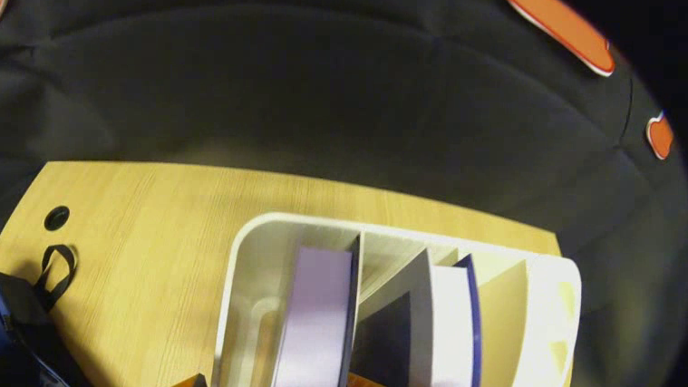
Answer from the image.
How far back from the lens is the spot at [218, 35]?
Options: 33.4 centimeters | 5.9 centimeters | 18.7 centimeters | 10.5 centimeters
18.7 centimeters
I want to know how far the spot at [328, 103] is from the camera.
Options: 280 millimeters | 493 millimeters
280 millimeters
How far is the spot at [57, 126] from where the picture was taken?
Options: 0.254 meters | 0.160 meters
0.254 meters
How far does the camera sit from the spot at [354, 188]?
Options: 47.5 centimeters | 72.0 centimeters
47.5 centimeters
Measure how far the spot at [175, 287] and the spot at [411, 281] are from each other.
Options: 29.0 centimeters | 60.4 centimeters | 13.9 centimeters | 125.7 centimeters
29.0 centimeters
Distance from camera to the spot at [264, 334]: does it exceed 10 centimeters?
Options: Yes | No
Yes
